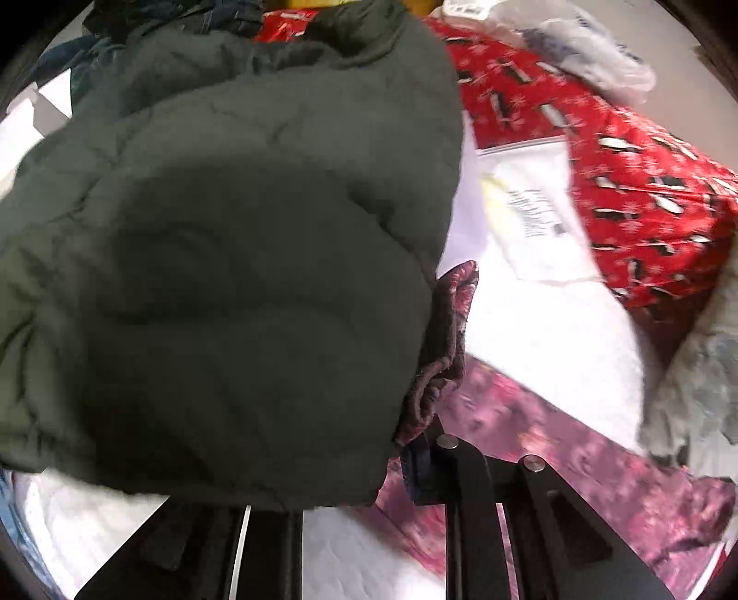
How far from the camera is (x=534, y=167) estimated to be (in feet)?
0.778

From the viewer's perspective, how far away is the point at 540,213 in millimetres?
238

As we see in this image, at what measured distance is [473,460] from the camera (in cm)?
7.1

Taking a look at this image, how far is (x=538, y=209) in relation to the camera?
238mm

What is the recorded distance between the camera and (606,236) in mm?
232

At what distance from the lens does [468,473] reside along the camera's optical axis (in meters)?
0.065

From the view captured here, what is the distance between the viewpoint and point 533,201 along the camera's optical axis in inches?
9.40

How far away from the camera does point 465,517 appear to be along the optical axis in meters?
0.049

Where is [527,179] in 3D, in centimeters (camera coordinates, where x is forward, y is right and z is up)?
(24.0, 16.4, 13.5)

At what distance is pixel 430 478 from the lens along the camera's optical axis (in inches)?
2.81
